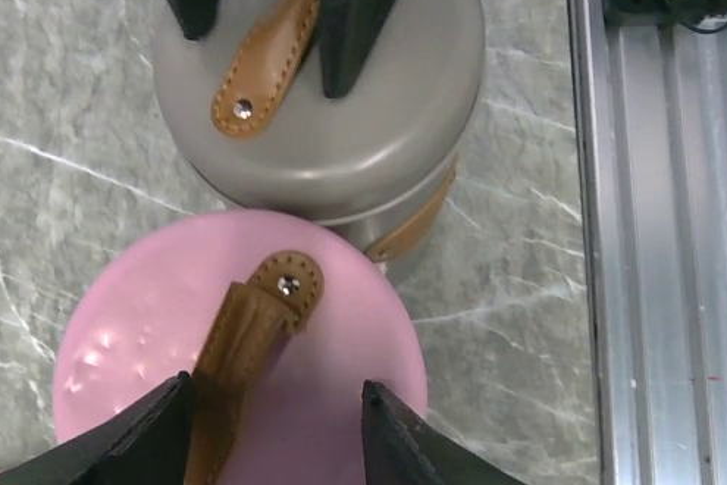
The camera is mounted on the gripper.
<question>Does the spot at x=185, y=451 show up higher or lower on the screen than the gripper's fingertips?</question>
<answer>The spot at x=185, y=451 is lower in the photo.</answer>
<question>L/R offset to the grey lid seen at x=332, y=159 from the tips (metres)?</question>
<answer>From here, 0.015m right.</answer>
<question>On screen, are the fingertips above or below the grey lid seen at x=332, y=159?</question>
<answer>The fingertips appear below the grey lid seen at x=332, y=159 in the frame.</answer>
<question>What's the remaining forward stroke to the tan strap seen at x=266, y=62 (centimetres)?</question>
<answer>About 8.3cm.</answer>
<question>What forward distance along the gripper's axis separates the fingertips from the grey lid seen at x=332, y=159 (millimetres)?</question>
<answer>Approximately 62mm.</answer>
